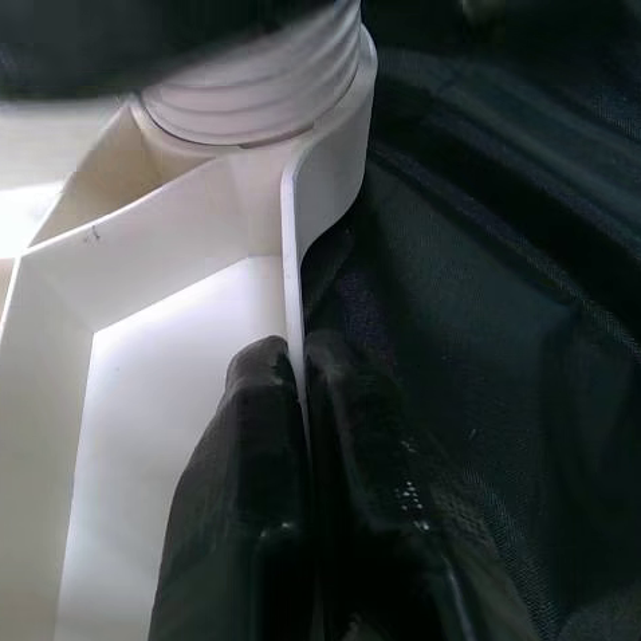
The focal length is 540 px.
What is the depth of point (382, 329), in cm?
12.4
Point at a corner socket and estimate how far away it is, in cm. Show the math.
Position in the image: (248, 94)
Endpoints: (169, 133), (357, 49)
Span in the image = sqrt((357 - 169)^2 + (133 - 49)^2) = 206 px
Physical span: about 4.3 cm
Distance = focal length * physical span / span in the image = 540 * 4.3 / 206 = 11.3 cm
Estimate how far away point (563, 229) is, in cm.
12.8
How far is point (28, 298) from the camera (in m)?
0.124
